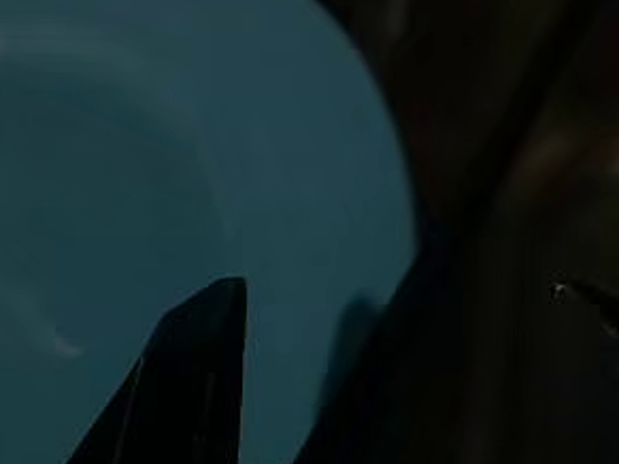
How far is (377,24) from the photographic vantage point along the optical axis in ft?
0.79

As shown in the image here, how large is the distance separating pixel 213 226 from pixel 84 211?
0.03m

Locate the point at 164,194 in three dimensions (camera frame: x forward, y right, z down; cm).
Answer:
(17.1, -2.9, -0.7)

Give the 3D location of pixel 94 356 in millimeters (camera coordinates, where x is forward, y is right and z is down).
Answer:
(160, -39, 23)

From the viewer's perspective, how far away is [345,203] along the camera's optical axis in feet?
0.47

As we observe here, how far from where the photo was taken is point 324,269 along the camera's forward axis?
0.14 m

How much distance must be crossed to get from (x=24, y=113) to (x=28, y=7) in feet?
0.09

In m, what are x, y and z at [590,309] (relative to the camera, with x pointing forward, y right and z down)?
(0.099, 0.032, 0.009)

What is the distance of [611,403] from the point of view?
0.09 metres

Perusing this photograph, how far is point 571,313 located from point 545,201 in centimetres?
28.4

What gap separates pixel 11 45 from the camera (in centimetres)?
20.4

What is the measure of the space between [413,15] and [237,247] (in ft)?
0.43

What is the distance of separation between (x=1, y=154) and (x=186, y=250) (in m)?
0.06

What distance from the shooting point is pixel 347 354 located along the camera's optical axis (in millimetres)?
129

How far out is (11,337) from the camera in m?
0.17

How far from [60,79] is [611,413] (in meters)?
0.15

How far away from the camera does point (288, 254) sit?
14.8 cm

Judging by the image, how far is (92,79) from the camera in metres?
0.19
